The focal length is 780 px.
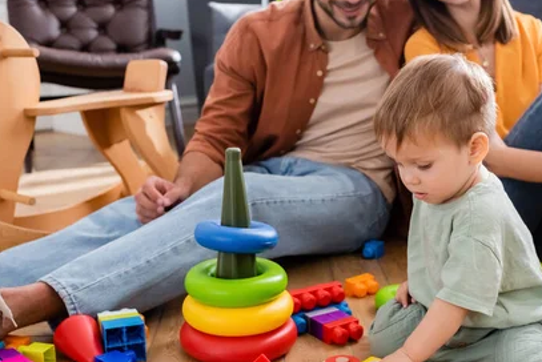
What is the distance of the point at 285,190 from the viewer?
164 cm

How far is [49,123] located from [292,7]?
2.81 m

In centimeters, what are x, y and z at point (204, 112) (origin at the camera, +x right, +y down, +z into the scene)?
(-16, -16, 189)

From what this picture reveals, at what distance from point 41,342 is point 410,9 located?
107cm

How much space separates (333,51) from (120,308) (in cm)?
79

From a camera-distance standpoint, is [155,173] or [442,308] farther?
[155,173]

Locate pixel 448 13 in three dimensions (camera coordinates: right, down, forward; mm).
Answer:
(385, -363, 1691)

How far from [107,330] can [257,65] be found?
0.77 meters

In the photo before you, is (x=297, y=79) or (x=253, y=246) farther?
(x=297, y=79)

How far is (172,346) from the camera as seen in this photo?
4.59 ft

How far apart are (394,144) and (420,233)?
0.18m

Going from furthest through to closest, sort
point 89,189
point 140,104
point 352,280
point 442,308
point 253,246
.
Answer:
point 89,189, point 140,104, point 352,280, point 253,246, point 442,308

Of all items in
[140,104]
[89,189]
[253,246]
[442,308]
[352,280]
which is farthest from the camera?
[89,189]

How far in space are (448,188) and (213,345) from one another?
18.8 inches

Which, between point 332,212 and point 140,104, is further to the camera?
point 140,104

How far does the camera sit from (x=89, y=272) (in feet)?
4.62

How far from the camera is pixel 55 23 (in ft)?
11.4

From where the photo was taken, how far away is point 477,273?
1.07 meters

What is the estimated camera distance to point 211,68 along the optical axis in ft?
8.68

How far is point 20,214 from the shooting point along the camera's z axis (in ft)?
7.91

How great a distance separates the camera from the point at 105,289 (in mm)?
1407

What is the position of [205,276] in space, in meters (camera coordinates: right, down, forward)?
(-0.11, 0.16, 1.35)

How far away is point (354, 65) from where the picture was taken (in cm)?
183
